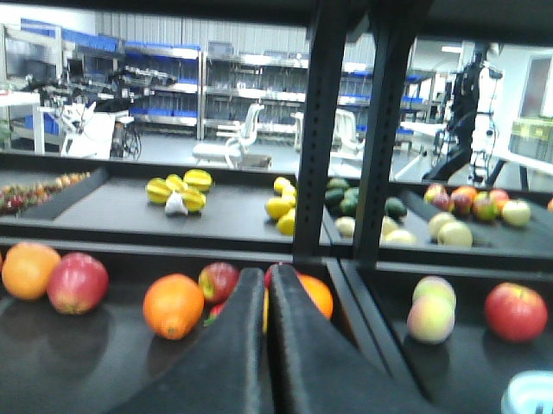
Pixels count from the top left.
**Teleop here, how wide is the orange at (172, 304) so I can set the jaws?
(a) 12.8 inches (b) 2.1 inches (c) 3.8 inches (d) 7.0 inches**
(c)

**What depth would a depth sensor at the camera report for the orange at (172, 304)?
(a) 25.8 inches (b) 47.8 inches**
(a)

